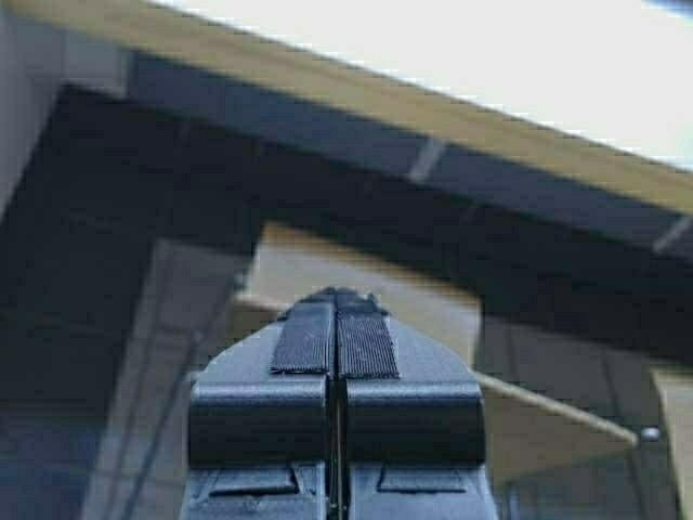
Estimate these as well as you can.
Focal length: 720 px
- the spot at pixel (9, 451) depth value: 1.2m
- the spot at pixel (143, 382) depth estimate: 1.3m
